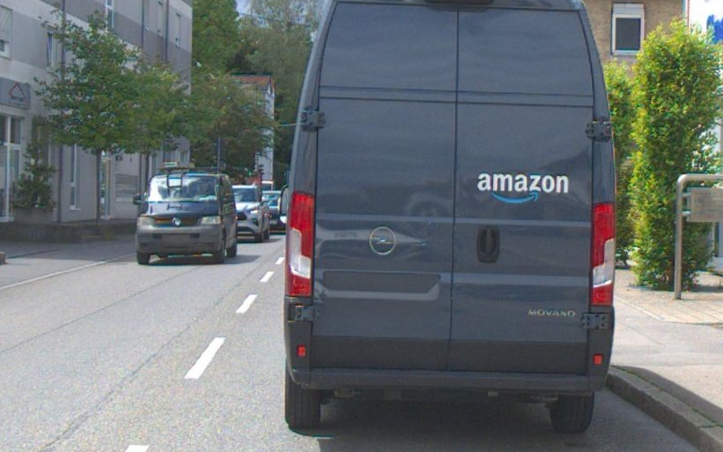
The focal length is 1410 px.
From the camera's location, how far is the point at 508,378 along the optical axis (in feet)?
27.0

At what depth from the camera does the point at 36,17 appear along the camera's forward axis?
141ft

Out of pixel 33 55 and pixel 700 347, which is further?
pixel 33 55

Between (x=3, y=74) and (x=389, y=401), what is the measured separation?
33.2 meters

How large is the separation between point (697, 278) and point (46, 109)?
27.5 metres

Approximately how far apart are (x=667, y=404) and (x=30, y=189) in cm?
3199

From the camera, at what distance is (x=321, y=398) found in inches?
345

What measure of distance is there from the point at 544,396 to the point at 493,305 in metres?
0.58

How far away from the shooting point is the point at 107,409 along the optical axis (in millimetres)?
10051

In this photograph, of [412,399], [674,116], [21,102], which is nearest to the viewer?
[412,399]

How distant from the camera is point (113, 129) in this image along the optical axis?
1673 inches

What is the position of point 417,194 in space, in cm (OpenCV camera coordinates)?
(33, -17, 822)

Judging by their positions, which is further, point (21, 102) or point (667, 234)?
point (21, 102)

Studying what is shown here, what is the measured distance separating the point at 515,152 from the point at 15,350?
7.09 meters

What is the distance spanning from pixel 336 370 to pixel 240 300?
11.8 m

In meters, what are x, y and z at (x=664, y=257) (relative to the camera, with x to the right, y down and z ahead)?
(4.57, 0.46, 21.23)

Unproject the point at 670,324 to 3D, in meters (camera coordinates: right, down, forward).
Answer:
(3.67, 1.11, 16.71)

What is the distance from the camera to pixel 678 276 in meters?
19.5

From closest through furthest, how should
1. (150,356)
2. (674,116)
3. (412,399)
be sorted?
(412,399) → (150,356) → (674,116)

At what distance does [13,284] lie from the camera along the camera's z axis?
23915mm

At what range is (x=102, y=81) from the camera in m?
42.5

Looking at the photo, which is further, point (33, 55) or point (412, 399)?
point (33, 55)

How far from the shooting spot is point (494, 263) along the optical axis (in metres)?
8.31
